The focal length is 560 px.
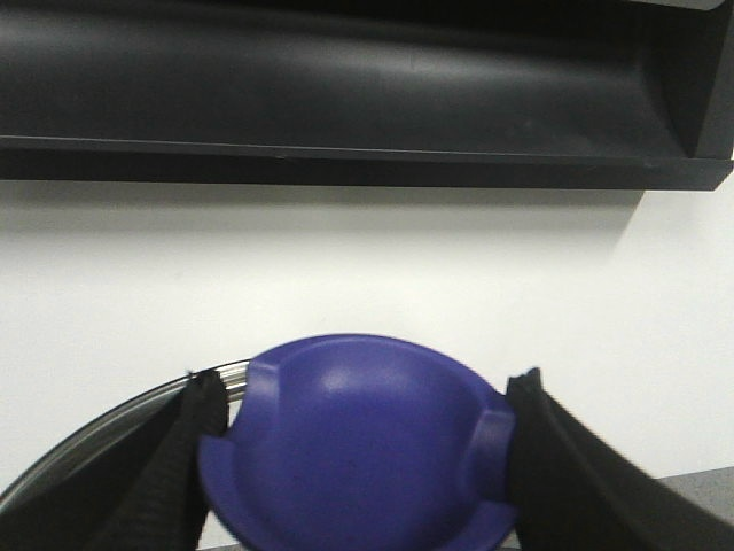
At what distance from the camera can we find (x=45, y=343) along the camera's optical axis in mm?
369

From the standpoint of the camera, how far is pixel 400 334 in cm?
44.5

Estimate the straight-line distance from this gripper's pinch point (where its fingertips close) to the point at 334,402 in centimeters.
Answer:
0.8

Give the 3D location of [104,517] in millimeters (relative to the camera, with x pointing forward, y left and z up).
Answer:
(66, 30, -30)

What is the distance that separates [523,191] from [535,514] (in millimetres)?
378

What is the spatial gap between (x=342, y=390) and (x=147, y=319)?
0.300m

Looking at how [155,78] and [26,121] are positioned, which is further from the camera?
[155,78]

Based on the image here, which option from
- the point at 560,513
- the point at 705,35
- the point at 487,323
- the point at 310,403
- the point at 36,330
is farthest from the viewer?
the point at 487,323

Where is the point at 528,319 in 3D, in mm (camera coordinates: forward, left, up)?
(475, -134, -56)

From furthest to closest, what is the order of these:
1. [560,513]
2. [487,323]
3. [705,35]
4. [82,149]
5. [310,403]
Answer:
[487,323]
[705,35]
[82,149]
[310,403]
[560,513]

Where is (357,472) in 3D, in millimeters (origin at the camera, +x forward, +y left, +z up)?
(110, 2, -42)

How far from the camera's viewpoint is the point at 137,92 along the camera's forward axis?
32.4 centimetres

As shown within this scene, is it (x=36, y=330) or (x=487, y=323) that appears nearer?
(x=36, y=330)

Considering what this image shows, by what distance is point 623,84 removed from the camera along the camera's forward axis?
42.4 centimetres

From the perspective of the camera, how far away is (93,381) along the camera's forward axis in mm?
383

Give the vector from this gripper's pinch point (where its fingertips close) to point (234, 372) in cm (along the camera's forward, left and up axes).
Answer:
(6.2, 4.1, -0.5)

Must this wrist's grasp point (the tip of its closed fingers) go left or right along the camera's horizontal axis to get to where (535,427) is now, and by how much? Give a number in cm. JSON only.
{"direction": "right", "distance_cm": 2.8}

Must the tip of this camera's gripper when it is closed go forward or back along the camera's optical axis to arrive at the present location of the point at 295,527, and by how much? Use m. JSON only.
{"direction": "back", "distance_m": 0.020}

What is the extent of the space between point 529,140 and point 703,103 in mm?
130

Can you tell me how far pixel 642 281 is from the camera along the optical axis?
0.500 meters

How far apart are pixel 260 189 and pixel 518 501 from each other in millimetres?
317

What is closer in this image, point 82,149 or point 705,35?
point 82,149

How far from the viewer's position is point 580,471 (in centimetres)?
8.0

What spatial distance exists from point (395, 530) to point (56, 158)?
281mm

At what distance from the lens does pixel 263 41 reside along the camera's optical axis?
13.72 inches

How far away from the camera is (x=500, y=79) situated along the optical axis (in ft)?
1.279
